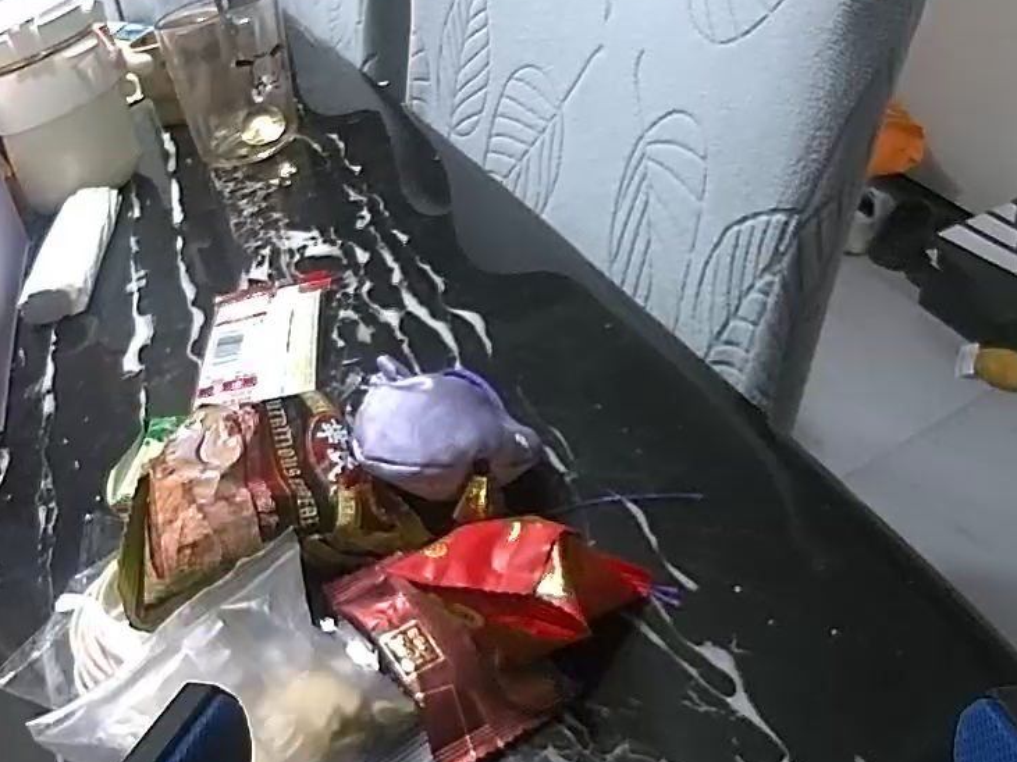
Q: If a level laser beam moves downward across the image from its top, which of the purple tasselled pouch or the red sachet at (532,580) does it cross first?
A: the purple tasselled pouch
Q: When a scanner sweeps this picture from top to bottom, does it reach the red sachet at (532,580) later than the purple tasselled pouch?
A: yes
